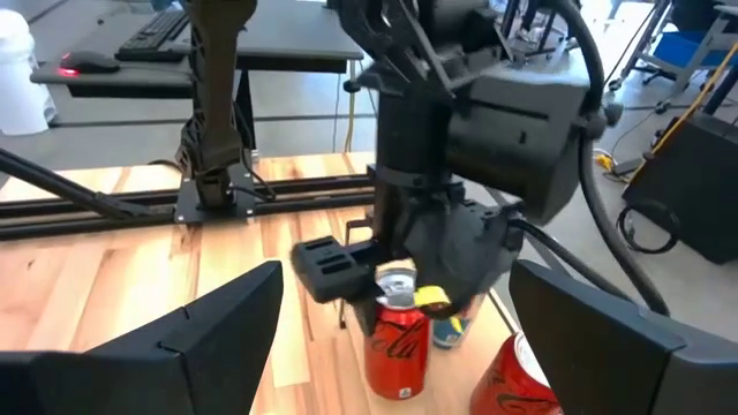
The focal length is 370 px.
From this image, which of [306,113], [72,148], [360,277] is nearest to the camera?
[360,277]

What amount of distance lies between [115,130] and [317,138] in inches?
52.16

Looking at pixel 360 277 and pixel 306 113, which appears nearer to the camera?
pixel 360 277

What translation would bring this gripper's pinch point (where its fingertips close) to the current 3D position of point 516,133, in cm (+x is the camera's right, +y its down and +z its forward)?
(6.6, -5.7, 7.9)

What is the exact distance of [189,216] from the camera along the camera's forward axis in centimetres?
60.5

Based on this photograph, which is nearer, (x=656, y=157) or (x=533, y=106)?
(x=533, y=106)

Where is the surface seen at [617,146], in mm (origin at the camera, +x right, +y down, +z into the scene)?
(1901, -474, 2783)

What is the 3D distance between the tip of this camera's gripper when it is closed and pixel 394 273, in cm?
23.5

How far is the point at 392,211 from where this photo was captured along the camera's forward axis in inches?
10.25

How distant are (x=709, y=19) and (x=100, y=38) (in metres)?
4.25

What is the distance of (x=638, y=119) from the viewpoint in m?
3.23

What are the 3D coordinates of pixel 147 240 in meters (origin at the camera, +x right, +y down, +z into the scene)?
(-0.345, 0.048, 0.584)

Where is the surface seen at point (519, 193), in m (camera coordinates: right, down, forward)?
(0.081, -0.009, 0.196)

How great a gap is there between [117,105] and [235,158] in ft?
9.09

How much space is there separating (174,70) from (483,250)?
98.9cm

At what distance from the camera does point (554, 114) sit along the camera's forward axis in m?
0.18

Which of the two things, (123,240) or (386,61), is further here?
(123,240)

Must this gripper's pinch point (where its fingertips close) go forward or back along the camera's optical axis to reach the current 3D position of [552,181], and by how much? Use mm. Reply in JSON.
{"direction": "forward", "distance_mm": 74}

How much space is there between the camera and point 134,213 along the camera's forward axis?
59.1cm

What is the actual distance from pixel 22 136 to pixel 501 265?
3054mm

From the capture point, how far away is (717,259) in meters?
1.88

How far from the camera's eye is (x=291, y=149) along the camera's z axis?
95.57 inches

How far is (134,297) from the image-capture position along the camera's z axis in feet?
1.65

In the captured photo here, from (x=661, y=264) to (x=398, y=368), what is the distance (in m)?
2.13

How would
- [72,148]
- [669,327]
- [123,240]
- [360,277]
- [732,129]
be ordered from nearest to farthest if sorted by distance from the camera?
[669,327] → [360,277] → [123,240] → [732,129] → [72,148]

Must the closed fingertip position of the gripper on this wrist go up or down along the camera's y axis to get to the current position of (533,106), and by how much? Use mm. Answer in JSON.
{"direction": "up", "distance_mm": 70}

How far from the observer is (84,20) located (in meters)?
3.31
